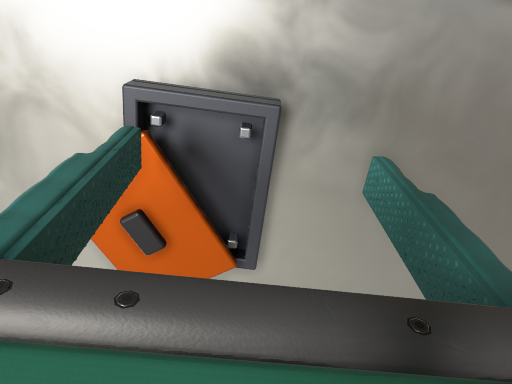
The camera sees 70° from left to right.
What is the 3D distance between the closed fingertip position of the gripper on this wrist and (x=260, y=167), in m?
0.038

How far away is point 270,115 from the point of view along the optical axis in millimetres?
230

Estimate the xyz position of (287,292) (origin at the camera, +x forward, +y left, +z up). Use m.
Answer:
(0.078, -0.007, -0.022)

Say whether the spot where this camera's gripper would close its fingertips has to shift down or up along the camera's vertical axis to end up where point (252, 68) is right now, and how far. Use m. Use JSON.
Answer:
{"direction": "up", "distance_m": 0.063}

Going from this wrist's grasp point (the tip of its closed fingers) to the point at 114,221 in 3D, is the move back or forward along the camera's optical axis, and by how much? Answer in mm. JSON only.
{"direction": "forward", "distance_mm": 51}

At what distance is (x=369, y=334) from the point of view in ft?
0.231

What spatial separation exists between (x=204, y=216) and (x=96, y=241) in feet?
0.273

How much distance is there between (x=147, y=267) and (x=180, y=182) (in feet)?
0.253

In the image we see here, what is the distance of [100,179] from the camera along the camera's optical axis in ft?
0.481

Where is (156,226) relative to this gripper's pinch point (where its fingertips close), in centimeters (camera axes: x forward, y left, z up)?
(5.2, 7.1, -4.2)

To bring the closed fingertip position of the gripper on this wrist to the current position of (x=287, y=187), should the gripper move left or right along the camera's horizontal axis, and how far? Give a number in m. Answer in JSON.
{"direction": "right", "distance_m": 0.024}

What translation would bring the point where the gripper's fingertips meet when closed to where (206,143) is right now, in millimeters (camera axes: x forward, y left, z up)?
(46, 35, 16)

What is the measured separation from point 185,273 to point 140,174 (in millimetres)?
85

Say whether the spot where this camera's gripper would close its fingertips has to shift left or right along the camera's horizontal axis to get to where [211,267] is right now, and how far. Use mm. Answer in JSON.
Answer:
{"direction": "left", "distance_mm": 34}

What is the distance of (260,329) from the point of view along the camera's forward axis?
0.223 feet

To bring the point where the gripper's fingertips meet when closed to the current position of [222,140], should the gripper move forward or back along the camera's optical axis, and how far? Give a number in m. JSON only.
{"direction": "forward", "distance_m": 0.045}

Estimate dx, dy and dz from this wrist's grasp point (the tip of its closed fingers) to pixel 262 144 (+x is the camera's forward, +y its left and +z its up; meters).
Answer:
(0.031, -0.004, 0.014)

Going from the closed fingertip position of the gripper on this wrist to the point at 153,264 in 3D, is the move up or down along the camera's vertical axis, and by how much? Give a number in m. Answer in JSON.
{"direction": "down", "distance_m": 0.072}

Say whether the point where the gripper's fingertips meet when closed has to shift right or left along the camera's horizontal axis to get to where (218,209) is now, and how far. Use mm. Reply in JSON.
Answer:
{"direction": "left", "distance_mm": 29}

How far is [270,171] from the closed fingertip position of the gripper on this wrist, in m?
0.041
